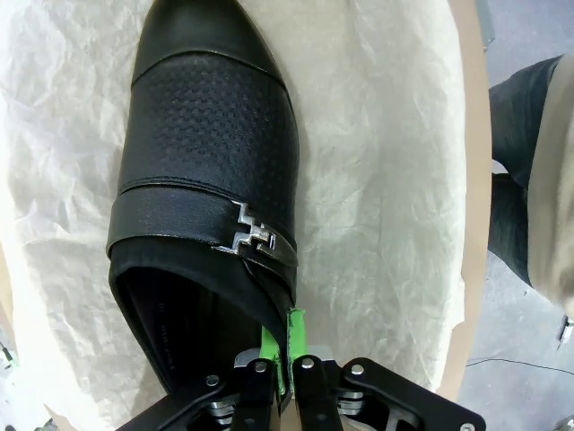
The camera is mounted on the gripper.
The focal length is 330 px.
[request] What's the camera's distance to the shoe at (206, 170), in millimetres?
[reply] 106 millimetres
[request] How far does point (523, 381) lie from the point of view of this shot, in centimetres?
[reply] 106.3 centimetres
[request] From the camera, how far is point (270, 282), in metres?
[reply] 0.107 metres
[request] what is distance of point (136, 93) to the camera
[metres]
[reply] 0.121 metres
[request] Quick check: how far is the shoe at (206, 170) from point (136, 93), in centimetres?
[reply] 5.3 centimetres
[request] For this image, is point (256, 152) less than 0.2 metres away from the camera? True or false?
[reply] true
